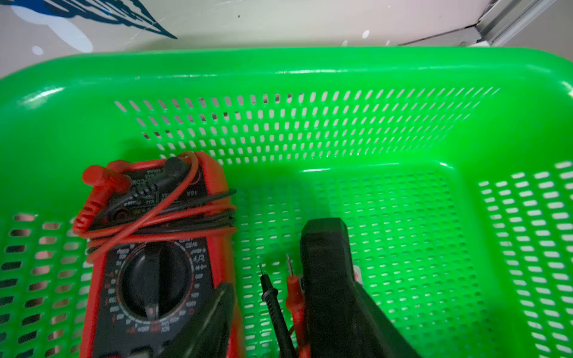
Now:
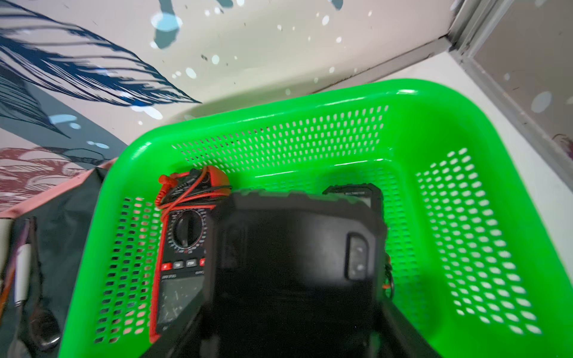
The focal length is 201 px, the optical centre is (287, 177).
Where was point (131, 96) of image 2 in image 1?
out of view
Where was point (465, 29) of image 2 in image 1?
[501, 21]
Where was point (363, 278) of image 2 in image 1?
moved
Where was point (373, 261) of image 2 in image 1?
moved
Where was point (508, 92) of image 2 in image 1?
hidden
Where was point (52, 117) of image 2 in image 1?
out of view
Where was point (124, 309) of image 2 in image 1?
out of view
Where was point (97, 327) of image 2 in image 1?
out of view
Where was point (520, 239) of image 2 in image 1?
out of view
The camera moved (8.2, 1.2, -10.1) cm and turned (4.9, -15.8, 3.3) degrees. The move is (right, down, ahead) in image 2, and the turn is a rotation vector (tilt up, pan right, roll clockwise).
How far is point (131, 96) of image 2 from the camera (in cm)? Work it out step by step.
Match in image 1: out of view, so can't triangulate
Depth ≈ 27.8 cm
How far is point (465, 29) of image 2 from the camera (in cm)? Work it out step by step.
Match in image 1: (501, 21)
Lens distortion: small, but non-square pixels can throw off triangulation
Depth ≈ 31.8 cm
